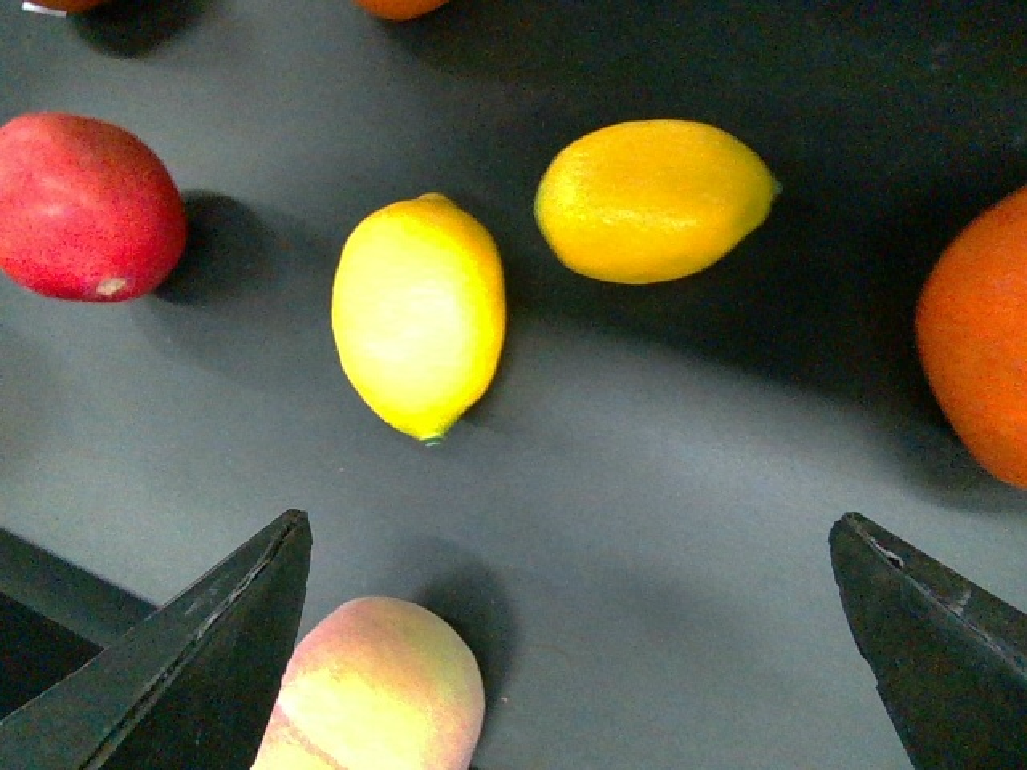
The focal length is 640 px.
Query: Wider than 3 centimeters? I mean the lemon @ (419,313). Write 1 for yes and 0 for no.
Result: 1
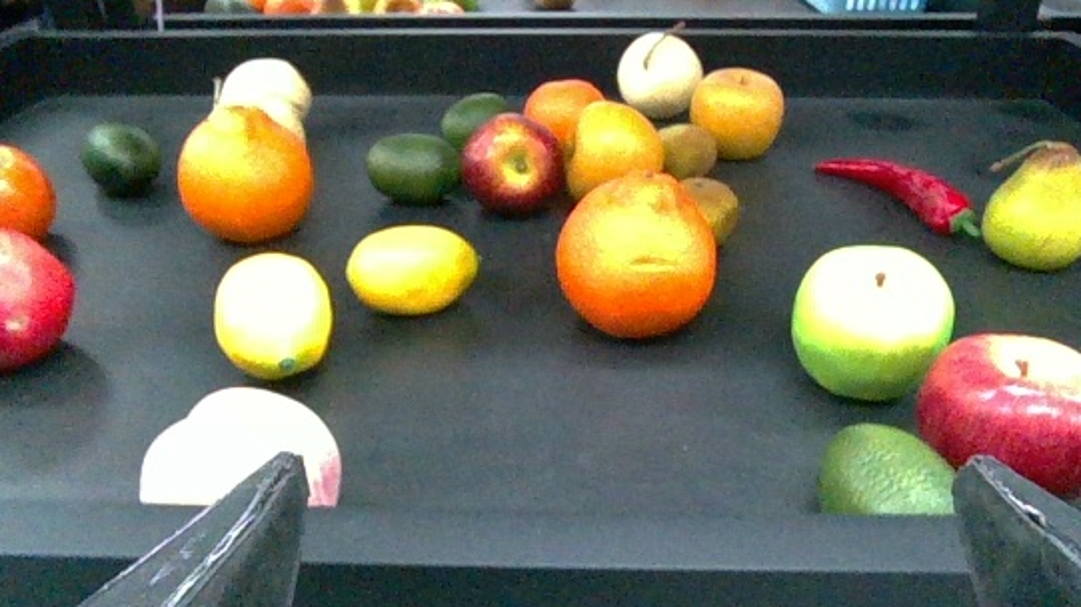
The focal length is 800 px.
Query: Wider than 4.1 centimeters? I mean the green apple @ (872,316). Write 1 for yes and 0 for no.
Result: 1
